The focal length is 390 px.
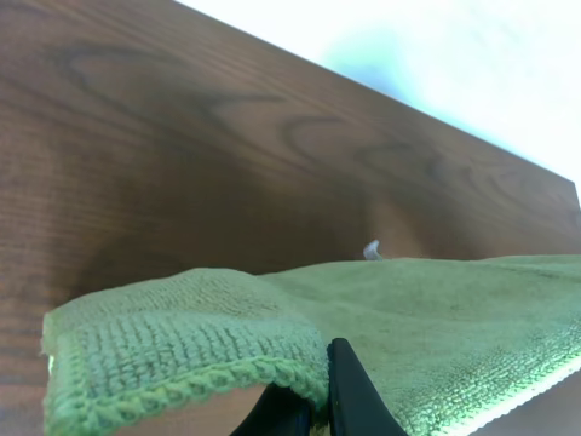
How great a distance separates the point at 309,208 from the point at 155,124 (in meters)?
0.166

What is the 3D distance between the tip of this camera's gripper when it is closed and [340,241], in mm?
331

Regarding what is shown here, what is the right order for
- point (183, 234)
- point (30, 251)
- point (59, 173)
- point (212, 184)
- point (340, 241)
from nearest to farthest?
point (30, 251)
point (59, 173)
point (183, 234)
point (212, 184)
point (340, 241)

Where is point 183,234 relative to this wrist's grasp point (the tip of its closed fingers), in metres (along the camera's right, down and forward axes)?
(-0.093, -0.020, 0.236)

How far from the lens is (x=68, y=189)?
0.293 meters

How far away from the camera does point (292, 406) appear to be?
62 mm

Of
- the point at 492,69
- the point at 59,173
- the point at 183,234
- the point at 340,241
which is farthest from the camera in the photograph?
the point at 492,69

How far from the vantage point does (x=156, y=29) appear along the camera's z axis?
36.5cm

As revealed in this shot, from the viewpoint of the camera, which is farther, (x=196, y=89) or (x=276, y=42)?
(x=276, y=42)

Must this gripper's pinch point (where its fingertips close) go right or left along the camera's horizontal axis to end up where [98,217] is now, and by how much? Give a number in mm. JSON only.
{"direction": "left", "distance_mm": 147}

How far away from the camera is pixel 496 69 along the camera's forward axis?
0.492m

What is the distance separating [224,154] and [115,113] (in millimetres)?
95

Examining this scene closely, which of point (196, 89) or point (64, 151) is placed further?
point (196, 89)

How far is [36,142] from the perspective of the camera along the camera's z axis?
290mm

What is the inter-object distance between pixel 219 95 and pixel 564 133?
0.598 meters

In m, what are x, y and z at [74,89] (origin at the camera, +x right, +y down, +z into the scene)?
(-0.166, -0.099, 0.312)

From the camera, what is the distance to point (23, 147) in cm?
28.5

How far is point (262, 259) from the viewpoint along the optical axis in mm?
365

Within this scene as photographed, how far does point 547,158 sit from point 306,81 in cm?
55.6

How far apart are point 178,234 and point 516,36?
0.437 m

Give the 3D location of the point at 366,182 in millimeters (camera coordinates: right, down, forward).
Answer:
(91, -43, 468)

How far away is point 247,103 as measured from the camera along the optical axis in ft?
1.312

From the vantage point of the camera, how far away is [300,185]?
41.1 cm

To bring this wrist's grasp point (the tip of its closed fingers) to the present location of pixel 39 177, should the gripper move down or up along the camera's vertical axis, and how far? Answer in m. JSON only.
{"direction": "up", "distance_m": 0.062}

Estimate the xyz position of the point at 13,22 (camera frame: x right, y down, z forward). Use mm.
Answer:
(-203, -144, 301)

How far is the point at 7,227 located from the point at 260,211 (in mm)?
191

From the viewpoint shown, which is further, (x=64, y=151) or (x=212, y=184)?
(x=212, y=184)
